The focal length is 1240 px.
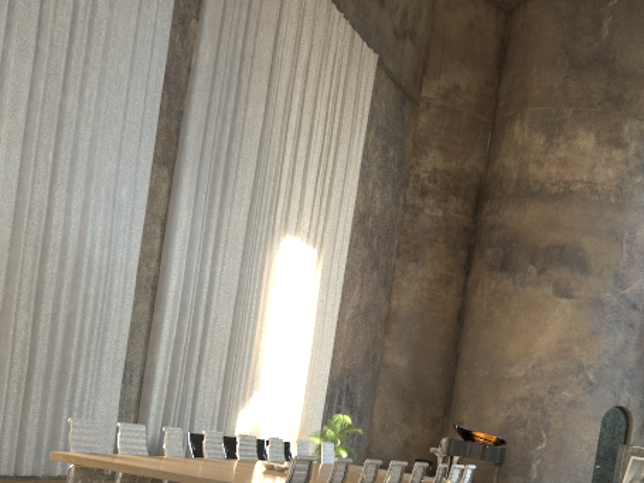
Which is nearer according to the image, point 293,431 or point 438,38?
point 293,431

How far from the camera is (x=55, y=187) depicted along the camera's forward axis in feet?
51.2

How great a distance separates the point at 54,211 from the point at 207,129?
4.34 metres

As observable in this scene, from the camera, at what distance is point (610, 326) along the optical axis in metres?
27.9

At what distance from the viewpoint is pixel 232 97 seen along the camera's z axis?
20.1 meters

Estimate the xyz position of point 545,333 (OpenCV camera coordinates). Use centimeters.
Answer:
(503, 202, 2808)

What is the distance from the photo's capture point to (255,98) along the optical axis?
68.7 feet

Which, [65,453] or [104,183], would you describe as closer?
[65,453]

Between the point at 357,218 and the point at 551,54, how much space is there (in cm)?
632

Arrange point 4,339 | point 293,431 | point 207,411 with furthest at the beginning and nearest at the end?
point 293,431 > point 207,411 > point 4,339

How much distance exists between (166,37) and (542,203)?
12926mm

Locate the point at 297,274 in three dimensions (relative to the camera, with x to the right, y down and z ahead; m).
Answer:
(-0.44, 0.61, 23.44)

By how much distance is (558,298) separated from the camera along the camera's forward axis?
28119mm

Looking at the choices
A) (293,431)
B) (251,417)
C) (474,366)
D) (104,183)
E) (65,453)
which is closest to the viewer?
(65,453)

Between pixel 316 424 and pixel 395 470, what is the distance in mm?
13220

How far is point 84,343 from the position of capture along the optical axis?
53.7 feet

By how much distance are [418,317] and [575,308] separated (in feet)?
12.6

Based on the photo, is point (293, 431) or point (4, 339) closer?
point (4, 339)

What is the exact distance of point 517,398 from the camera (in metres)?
28.0

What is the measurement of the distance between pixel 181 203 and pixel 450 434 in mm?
12943

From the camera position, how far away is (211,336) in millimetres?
20101

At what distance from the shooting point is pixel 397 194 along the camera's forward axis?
1154 inches

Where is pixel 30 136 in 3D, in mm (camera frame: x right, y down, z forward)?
(-3304, -1127, 15038)
